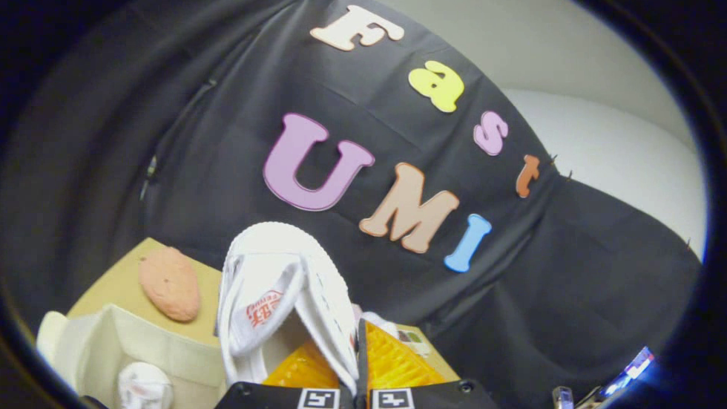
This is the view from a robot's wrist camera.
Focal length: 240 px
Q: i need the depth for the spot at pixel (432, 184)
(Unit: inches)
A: The depth is 36.0 in.
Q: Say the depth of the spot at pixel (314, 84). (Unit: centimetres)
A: 69.2 cm.
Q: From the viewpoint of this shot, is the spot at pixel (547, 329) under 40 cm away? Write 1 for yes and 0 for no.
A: 0
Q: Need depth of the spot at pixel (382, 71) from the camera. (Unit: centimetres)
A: The camera is 75.3 cm from the spot at pixel (382, 71).
